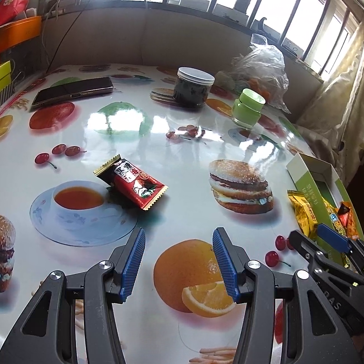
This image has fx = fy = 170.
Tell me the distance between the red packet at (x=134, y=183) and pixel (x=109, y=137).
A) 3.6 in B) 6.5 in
A)
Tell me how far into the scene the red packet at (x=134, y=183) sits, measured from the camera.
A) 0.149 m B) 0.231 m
A)
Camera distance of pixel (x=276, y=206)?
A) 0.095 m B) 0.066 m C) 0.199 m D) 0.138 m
C)
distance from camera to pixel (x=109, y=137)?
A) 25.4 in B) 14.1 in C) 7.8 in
C)
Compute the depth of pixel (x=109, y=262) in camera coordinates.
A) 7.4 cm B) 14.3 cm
A)
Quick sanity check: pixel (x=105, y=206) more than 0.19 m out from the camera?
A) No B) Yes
A)
